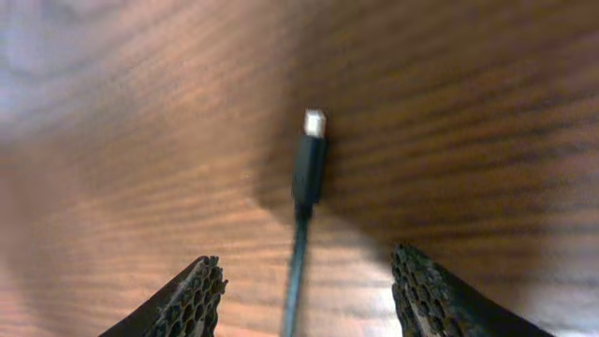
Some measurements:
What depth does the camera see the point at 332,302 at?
11.3 centimeters.
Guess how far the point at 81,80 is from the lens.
16.9 centimeters.
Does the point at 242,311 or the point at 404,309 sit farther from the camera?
The point at 242,311.
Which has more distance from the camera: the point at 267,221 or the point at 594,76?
The point at 267,221.
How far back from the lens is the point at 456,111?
8.4 centimeters.
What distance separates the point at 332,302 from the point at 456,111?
7.9 centimeters.
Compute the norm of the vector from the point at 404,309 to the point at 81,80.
19.4 centimeters.
